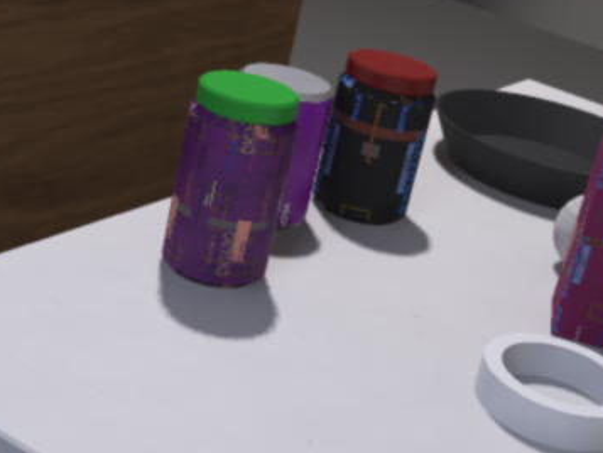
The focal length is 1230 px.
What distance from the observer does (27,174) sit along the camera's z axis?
137.3 centimetres

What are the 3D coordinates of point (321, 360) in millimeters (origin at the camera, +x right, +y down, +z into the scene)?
(13, 83, 765)

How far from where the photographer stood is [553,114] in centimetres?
129.8

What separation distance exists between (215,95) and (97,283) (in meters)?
0.142

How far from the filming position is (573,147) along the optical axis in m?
1.287

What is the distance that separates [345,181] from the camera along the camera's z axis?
97.2 cm

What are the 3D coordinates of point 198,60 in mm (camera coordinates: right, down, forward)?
(-131, -211, 1568)

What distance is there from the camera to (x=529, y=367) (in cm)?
80.4

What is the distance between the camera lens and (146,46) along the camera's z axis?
146.4 cm

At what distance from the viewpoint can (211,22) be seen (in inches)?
61.47

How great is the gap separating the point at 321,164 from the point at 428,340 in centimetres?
22.3

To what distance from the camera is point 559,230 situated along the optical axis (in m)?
0.968

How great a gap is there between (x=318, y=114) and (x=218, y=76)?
12.0 cm

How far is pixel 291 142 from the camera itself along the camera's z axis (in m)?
0.804

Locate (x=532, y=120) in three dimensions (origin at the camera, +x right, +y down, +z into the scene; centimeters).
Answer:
(24.6, -11.2, 129.8)
